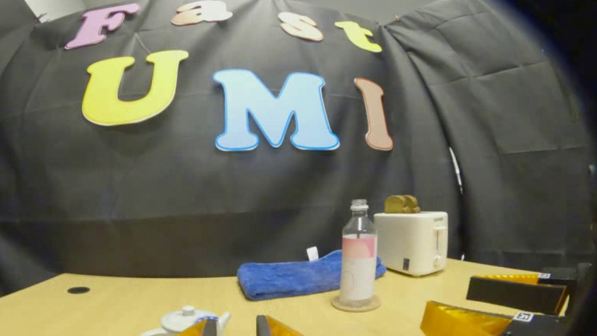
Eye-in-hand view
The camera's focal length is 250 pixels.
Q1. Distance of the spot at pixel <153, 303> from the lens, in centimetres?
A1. 36.4 centimetres.

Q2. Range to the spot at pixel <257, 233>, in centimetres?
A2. 66.5 centimetres.

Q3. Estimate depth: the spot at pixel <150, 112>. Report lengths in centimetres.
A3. 62.4 centimetres.

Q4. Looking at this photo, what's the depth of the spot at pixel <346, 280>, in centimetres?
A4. 40.0 centimetres.

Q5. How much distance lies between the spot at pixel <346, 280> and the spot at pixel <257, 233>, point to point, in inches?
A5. 13.3 inches.

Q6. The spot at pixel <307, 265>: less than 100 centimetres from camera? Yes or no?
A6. Yes.

